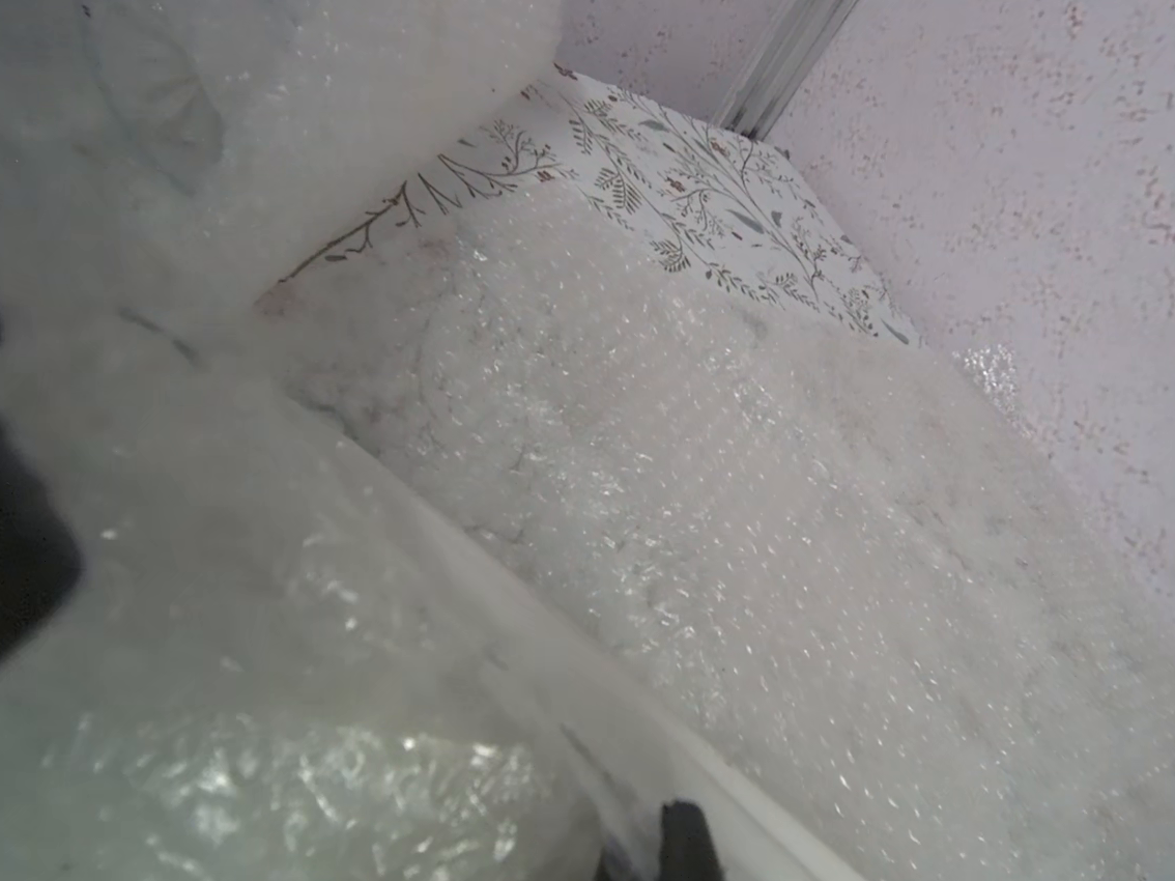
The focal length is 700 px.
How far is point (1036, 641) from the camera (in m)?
0.36
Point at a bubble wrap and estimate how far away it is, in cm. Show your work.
Location: (767, 496)
Opposite edges: (457, 238), (1174, 845)
Apparent span = √((1174 − 457)² + (845 − 238)²) = 939 px
True span ≈ 41.5 cm
Depth = focal length × true span / apparent span = 700 × 41.5 / 939 = 30.9 cm
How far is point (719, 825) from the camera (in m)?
0.16
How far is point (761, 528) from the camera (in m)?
0.30
